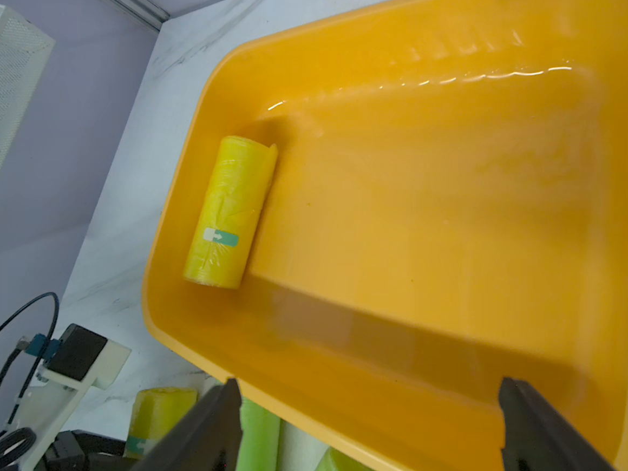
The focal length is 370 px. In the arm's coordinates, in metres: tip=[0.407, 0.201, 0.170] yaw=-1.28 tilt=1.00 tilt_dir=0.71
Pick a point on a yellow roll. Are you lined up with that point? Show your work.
Yellow roll: pixel (239, 183)
Where the gripper would land if it went straight down: (504, 384)
Gap right in the picture ≈ -0.203 m
Gap up in the picture ≈ 0.152 m
Picture right, in the arm's axes = (cos(yaw), sin(yaw)) = (cos(-1.28), sin(-1.28)) = (0.287, -0.958)
Picture up, in the arm's axes = (-sin(yaw), cos(yaw)) = (0.958, 0.287)
Move = gap right × picture right + gap up × picture up = -0.203 × (0.287, -0.958) + 0.152 × (0.958, 0.287) = (0.087, 0.238) m
New position = tip + move = (0.407, 0.201) + (0.087, 0.238) = (0.494, 0.439) m
Length of the move = √(0.087² + 0.238²) = 0.253 m
Lined up (within 0.02 m)? 0.253 ≥ 0.02, so no
